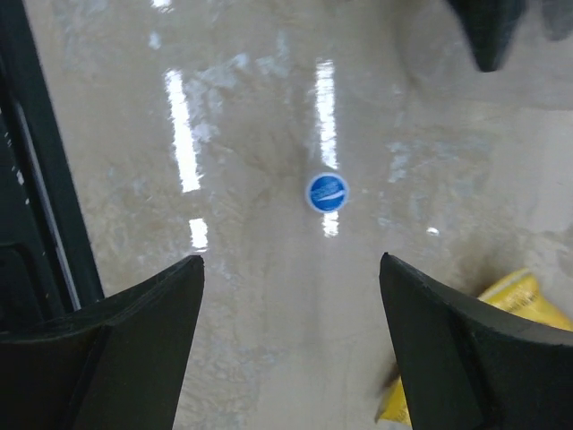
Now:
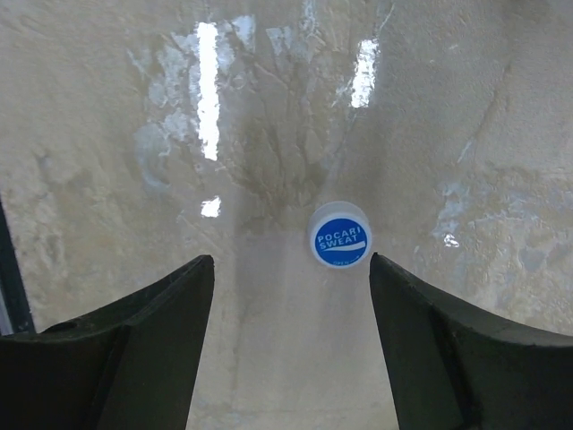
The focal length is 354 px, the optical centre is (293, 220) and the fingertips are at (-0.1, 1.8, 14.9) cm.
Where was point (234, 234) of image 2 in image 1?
[251, 204]
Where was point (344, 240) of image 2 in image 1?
[329, 191]
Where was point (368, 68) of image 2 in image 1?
[325, 75]
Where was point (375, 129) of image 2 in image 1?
[337, 115]
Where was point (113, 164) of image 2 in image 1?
[160, 166]
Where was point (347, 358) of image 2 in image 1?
[349, 289]
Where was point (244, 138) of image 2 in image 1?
[250, 133]
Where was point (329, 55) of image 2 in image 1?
[299, 69]
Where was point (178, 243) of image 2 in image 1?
[211, 217]
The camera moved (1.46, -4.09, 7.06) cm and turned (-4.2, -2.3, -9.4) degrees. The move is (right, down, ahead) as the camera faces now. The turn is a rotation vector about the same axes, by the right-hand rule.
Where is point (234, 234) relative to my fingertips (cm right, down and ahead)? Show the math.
In image 1: (251, 204)
Lens distortion: small
Corrected for the turn = (251, 204) rotated by (4.2, 2.3, 9.4) degrees = (270, 173)
Disparity in y = 173 - 234 = -61 px
Pixels from centre = 173 - 220 = -47 px
Depth = (focal length * move down - pixels from centre * move ahead) / disparity = (354 * (-4.09) - (-47) * 7.06) / (-61) = (-1447.86 - (-331.82)) / (-61) = -1116.04 / (-61) = 18.3 cm
Right of the camera = (x - centre x) * depth / focal length = (234 - 293) * 18.3 / 354 = -3.1 cm
Down from the camera = (y - centre y) * depth / focal length = (234 - 220) * 18.3 / 354 = 0.7 cm
Offset = (right, down, depth) - fingertips = (-3.1, 0.7, 18.3) - (-0.1, 1.8, 14.9) = (-3.0, -1.1, 3.4) cm
Is that point where the fingertips would close? no
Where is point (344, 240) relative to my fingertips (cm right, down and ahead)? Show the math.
In image 1: (329, 191)
Lens distortion: small
Corrected for the turn = (329, 191) rotated by (4.2, 2.3, 9.4) degrees = (350, 172)
Disparity in y = 172 - 240 = -68 px
Pixels from centre = 172 - 220 = -48 px
Depth = (focal length * move down - pixels from centre * move ahead) / disparity = (354 * (-4.09) - (-48) * 7.06) / (-68) = (-1447.86 - (-338.88)) / (-68) = -1108.98 / (-68) = 16.3 cm
Right of the camera = (x - centre x) * depth / focal length = (344 - 293) * 16.3 / 354 = 2.3 cm
Down from the camera = (y - centre y) * depth / focal length = (240 - 220) * 16.3 / 354 = 0.9 cm
Offset = (right, down, depth) - fingertips = (2.3, 0.9, 16.3) - (-0.1, 1.8, 14.9) = (2.4, -0.9, 1.4) cm
Is that point where the fingertips would close? no
